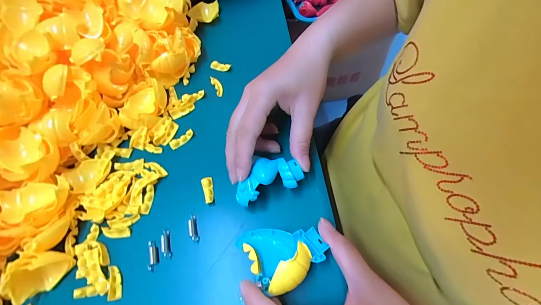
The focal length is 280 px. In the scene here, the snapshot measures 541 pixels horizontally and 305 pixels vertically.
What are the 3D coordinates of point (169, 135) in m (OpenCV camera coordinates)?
(-0.118, -0.020, 0.322)

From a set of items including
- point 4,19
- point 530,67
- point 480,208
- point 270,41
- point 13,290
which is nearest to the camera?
point 530,67

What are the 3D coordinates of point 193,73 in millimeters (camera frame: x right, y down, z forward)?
(-102, -104, 367)

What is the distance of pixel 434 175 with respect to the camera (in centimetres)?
20.9

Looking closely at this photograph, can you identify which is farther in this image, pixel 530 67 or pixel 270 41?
pixel 270 41

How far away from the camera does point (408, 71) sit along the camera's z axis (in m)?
0.214

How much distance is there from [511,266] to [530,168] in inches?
2.36

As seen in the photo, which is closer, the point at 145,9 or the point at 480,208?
the point at 480,208

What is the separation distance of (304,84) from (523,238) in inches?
7.42

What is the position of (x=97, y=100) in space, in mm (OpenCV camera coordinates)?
(-191, -57, 306)

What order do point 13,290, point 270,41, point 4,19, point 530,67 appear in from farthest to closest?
point 270,41
point 4,19
point 13,290
point 530,67

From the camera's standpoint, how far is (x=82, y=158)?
1.005ft

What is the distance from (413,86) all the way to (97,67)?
31.3 centimetres

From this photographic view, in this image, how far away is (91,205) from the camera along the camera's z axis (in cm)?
27.7

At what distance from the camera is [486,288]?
7.15 inches

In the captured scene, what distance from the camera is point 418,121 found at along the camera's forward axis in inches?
8.12

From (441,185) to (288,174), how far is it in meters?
0.123

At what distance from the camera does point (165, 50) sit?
0.324m

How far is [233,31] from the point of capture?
40.7 cm

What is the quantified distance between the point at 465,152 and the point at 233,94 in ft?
0.831

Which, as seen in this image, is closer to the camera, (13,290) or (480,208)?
(480,208)

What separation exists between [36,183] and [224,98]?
0.212m

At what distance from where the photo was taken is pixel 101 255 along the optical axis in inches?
10.42
